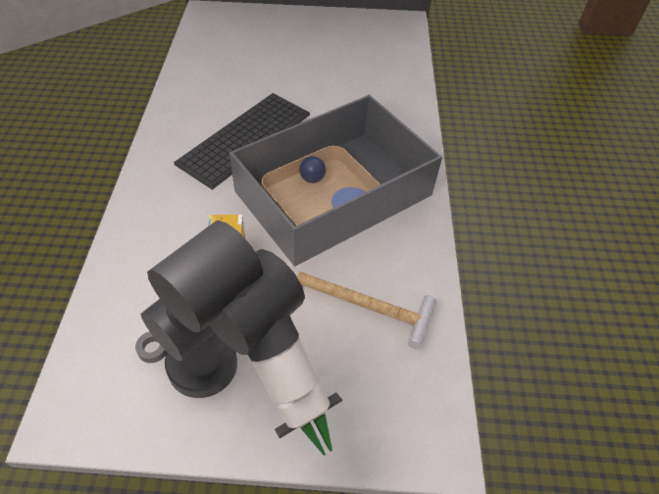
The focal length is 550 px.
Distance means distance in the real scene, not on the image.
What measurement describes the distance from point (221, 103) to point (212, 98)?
1.31 inches

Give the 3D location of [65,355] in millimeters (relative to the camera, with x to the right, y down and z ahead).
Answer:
(-488, 200, 998)

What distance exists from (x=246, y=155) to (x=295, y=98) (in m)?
0.364

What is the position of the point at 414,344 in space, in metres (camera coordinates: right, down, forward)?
(0.157, 0.181, 1.028)

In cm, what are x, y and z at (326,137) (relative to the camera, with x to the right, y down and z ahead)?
(-0.8, -26.4, 132.8)

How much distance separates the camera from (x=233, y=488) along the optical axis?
1750 millimetres

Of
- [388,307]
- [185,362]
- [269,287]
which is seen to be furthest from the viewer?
[388,307]

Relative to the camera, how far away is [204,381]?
942 mm

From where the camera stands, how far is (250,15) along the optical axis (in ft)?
5.758

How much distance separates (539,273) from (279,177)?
4.847ft

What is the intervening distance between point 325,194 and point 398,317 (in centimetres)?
36.0

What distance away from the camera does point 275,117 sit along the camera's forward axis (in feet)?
4.653

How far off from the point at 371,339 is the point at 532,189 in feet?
6.160

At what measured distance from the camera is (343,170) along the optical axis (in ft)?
4.339

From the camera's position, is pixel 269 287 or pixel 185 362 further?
pixel 185 362

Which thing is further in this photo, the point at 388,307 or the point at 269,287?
the point at 388,307

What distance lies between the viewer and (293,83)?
1.538 m

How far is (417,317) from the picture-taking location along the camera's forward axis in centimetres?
105.4

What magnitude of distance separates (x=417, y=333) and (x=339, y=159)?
1.651ft

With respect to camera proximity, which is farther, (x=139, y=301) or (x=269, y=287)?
(x=139, y=301)

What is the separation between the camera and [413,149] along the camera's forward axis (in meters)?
1.263

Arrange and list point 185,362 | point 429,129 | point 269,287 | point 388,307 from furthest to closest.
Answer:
point 429,129 → point 388,307 → point 185,362 → point 269,287

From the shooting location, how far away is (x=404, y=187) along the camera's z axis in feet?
3.905
